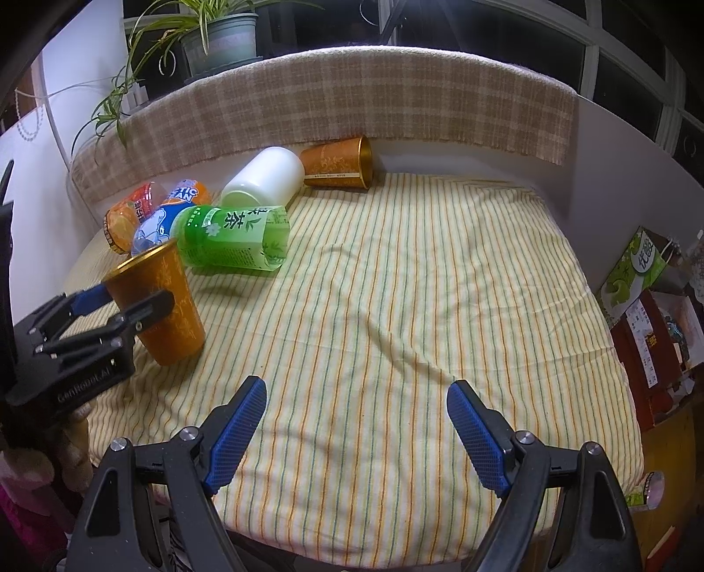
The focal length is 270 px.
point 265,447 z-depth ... 15.4 cm.
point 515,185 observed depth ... 32.0 cm.
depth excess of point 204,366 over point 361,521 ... 6.8 cm.
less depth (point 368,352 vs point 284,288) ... Point 368,352.
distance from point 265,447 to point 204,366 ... 8.5 cm.
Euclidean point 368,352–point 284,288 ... 9.7 cm.
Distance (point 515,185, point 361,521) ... 43.3 cm.
